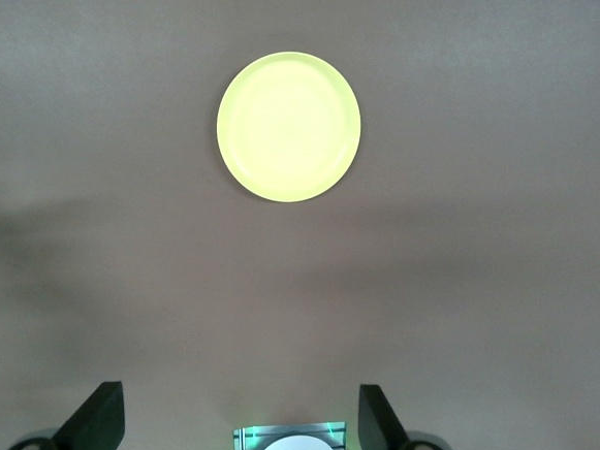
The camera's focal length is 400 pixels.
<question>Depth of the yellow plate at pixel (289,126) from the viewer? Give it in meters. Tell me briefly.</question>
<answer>Looking through the camera, the yellow plate at pixel (289,126) is about 0.520 meters away.</answer>
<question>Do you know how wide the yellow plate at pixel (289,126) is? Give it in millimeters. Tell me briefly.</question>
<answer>The width across the yellow plate at pixel (289,126) works out to 186 millimeters.</answer>
